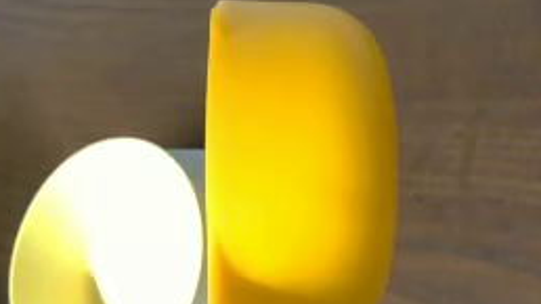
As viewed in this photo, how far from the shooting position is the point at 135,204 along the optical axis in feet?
1.114

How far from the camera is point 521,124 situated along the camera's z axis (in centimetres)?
32.6

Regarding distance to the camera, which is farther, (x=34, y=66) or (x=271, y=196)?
(x=34, y=66)

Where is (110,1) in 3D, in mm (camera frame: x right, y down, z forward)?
(-117, -110, 491)

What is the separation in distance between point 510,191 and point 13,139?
0.347 m

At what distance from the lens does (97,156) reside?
0.330 metres

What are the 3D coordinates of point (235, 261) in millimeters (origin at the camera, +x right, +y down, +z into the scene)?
(-5, 15, 94)

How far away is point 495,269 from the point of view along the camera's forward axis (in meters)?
0.309

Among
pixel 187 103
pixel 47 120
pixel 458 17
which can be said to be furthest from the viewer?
pixel 47 120

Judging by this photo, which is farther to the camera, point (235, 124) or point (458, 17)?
point (458, 17)

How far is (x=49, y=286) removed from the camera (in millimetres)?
341

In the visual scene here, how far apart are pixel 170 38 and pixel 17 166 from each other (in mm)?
149

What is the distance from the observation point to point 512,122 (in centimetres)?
32.7

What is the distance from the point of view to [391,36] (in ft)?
1.221

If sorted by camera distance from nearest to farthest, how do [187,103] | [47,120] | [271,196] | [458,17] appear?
[271,196], [458,17], [187,103], [47,120]

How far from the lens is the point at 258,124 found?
97 mm

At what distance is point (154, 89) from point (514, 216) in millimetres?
235

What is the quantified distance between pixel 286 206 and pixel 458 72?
27.2 cm

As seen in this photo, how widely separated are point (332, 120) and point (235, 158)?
1.5 cm

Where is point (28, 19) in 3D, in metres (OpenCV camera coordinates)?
(-0.194, -0.106, 0.531)

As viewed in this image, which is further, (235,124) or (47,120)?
(47,120)

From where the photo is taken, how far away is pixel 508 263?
308mm
